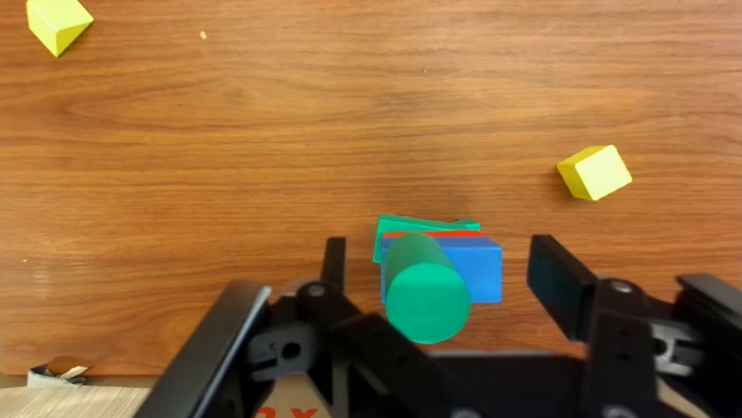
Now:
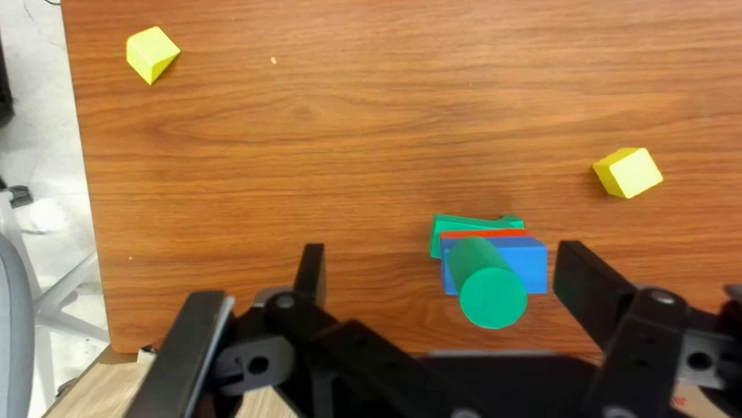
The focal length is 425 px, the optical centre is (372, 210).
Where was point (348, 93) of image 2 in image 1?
[287, 75]
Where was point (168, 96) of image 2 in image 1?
[78, 71]
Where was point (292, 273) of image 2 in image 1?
[219, 281]
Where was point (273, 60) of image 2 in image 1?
[203, 35]
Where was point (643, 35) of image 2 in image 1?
[611, 25]
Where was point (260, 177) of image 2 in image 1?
[184, 169]
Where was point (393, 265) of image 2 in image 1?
hidden
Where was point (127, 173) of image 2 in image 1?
[25, 160]
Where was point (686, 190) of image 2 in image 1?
[656, 195]
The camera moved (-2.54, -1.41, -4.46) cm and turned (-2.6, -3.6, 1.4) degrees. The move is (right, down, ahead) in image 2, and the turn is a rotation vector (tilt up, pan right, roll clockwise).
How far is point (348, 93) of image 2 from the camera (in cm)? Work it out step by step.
Same point in image 1: (287, 75)
Lens distortion: small
Corrected for the turn = (287, 75) rotated by (2.6, 3.6, -1.4) degrees = (310, 57)
Disparity in x = 310 - 348 = -38 px
Pixels from centre = 310 - 372 = -62 px
Depth = (focal length * move right - pixels from centre * move ahead) / disparity = (425 * (-2.54) - (-62) * (-4.46)) / (-38) = (-1079.5 - 276.52) / (-38) = -1356.02 / (-38) = 35.7 cm
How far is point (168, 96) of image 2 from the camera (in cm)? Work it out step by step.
Same point in image 1: (78, 71)
Lens distortion: small
Corrected for the turn = (78, 71) rotated by (2.6, 3.6, -1.4) degrees = (108, 62)
Disparity in x = 108 - 168 = -60 px
Pixels from centre = 108 - 372 = -264 px
Depth = (focal length * move right - pixels from centre * move ahead) / disparity = (425 * (-2.54) - (-264) * (-4.46)) / (-60) = (-1079.5 - 1177.44) / (-60) = -2256.94 / (-60) = 37.6 cm
